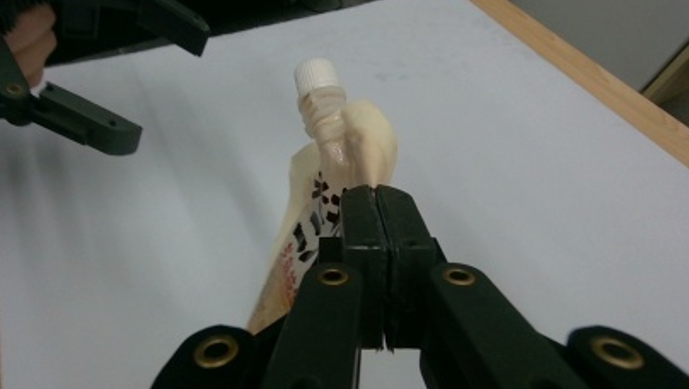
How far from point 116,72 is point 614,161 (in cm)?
44.7

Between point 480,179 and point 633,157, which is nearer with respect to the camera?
point 480,179

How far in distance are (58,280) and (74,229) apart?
36 millimetres

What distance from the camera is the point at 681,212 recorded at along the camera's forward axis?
0.289 meters

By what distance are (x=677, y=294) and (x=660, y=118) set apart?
0.733 feet

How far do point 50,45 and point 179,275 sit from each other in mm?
154

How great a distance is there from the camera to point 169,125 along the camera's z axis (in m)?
0.300

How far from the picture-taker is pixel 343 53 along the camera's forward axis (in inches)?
14.76

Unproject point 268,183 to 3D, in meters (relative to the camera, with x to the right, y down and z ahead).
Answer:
(-0.056, -0.008, 0.274)

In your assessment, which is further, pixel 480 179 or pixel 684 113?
pixel 684 113

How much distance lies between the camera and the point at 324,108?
0.368 feet

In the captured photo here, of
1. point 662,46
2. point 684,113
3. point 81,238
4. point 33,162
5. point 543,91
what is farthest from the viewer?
point 684,113

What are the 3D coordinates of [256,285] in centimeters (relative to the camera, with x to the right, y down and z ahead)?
(-5.4, 5.6, 22.9)

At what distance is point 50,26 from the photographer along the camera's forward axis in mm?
203

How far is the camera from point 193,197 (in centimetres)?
26.3

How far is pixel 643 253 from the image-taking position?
0.265m

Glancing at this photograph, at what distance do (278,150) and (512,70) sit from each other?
257 millimetres

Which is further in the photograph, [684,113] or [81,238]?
[684,113]

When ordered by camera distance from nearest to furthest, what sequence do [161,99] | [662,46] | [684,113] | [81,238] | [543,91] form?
[81,238] → [161,99] → [543,91] → [662,46] → [684,113]

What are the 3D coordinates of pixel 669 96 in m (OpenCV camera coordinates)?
(1.168, -0.353, 1.333)

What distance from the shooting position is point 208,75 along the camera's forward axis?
0.340 metres

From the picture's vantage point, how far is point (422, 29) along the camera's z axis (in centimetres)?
41.0
